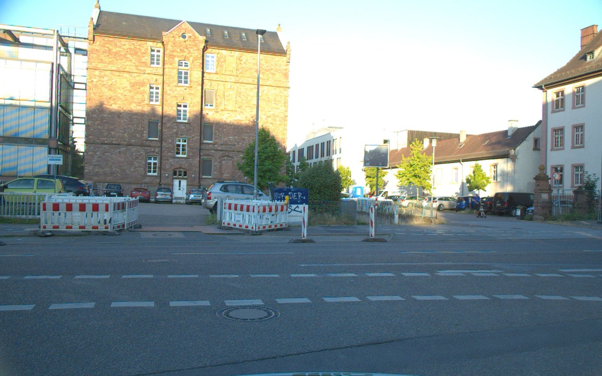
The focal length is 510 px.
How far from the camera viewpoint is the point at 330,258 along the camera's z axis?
1129 centimetres

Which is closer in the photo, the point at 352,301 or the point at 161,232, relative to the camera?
the point at 352,301

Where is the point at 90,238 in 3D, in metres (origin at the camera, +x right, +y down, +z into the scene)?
(-6.73, 1.59, 15.82)

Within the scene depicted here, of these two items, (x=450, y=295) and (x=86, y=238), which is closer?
(x=450, y=295)

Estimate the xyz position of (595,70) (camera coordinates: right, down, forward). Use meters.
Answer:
(23.84, -9.03, 41.68)

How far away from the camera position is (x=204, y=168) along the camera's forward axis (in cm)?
5845

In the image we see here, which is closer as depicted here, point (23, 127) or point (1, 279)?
point (1, 279)

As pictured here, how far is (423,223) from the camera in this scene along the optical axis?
84.0ft

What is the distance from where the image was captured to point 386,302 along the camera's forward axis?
6.84 m

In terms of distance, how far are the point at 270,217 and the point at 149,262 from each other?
990 centimetres

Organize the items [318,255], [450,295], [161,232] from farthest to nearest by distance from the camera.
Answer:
[161,232]
[318,255]
[450,295]

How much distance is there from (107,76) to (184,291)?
53.6 m

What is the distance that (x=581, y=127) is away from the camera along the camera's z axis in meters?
45.0

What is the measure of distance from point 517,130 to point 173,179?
38.3 m

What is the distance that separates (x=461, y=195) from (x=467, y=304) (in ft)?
150

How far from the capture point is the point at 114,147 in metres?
55.3

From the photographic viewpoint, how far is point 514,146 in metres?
51.7

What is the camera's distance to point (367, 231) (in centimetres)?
2079

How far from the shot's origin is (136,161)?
55.9m

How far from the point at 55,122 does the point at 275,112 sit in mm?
23934

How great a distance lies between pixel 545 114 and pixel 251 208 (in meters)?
38.4

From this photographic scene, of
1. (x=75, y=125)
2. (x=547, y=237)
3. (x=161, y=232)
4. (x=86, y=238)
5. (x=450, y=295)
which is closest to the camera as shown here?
(x=450, y=295)

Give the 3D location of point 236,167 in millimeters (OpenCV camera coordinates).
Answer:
(-8063, -1984, 59128)
